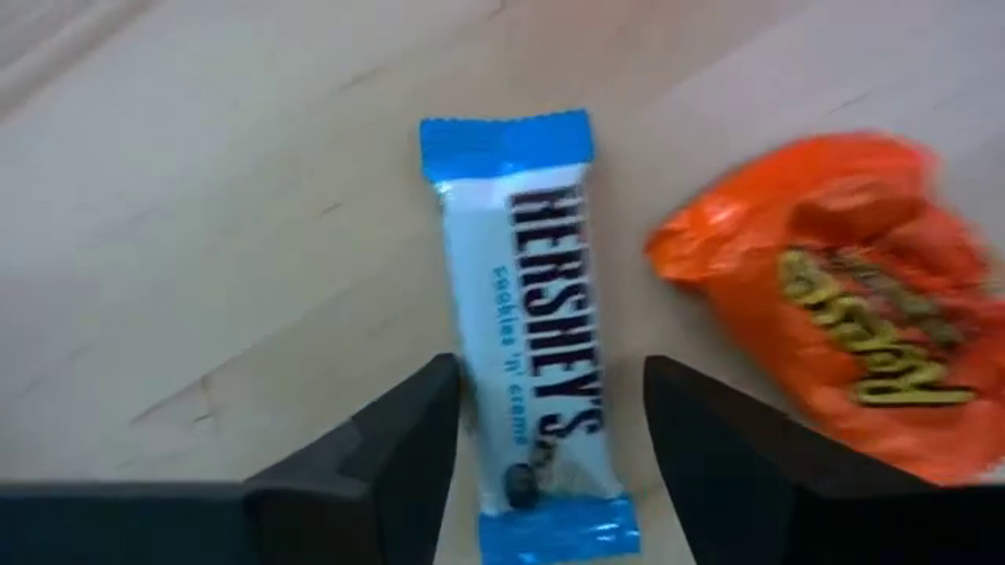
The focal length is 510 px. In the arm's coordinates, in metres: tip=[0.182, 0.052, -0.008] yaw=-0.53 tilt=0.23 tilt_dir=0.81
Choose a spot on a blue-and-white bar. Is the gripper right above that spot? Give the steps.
Blue-and-white bar: at (528, 328)
Going straight down, the gripper lands at: (553, 375)
Offset right in the picture ≈ -0.006 m
Offset up in the picture ≈ 0.012 m
Picture right, in the arm's axes = (cos(yaw), sin(yaw)) = (cos(-0.53), sin(-0.53)) = (0.863, -0.506)
Picture up, in the arm's axes = (-sin(yaw), cos(yaw)) = (0.506, 0.863)
Move = offset right · picture right + offset up · picture up = -0.006 · (0.863, -0.506) + 0.012 · (0.506, 0.863) = (0.001, 0.013) m
Target = tip + move = (0.182, 0.052) + (0.001, 0.013) = (0.183, 0.065) m
Length of the move = √(0.001² + 0.013²) = 0.013 m
Lined up (within 0.02 m)? 0.013 < 0.02, so yes
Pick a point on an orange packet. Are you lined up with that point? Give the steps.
Orange packet: at (858, 306)
Going straight down, the gripper lands at: (553, 375)
Offset right in the picture ≈ 0.056 m
Offset up in the picture ≈ 0.017 m
Picture right, in the arm's axes = (cos(yaw), sin(yaw)) = (cos(-0.53), sin(-0.53)) = (0.863, -0.506)
Picture up, in the arm's axes = (-sin(yaw), cos(yaw)) = (0.506, 0.863)
Move = offset right · picture right + offset up · picture up = 0.056 · (0.863, -0.506) + 0.017 · (0.506, 0.863) = (0.057, -0.014) m
Target = tip + move = (0.182, 0.052) + (0.057, -0.014) = (0.239, 0.038) m
Length of the move = √(0.057² + (-0.014)²) = 0.059 m
Lined up (within 0.02 m)? 0.059 ≥ 0.02, so no
